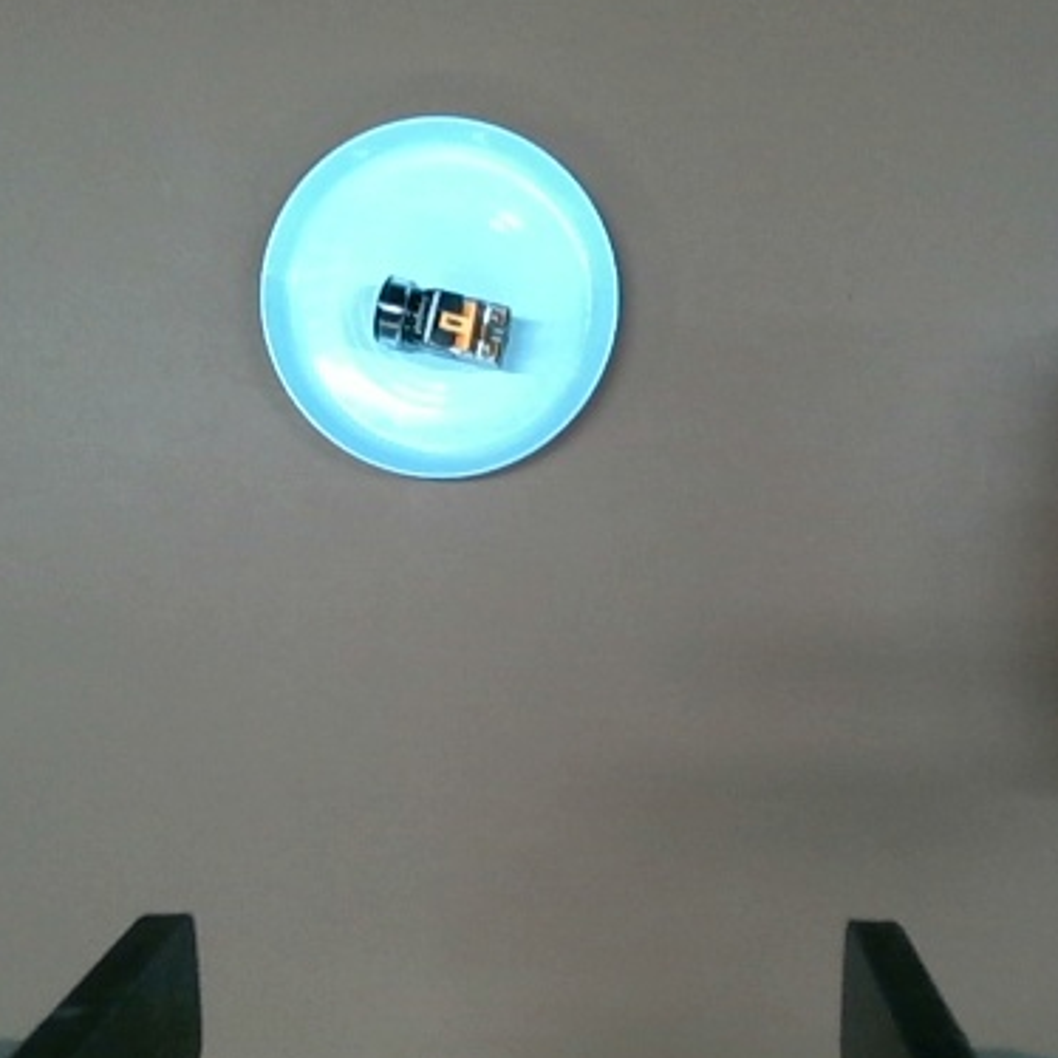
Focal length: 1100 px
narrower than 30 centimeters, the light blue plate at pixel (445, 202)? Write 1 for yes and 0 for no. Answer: 1
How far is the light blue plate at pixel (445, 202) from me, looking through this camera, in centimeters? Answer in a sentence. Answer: The light blue plate at pixel (445, 202) is at a depth of 58.1 centimeters.
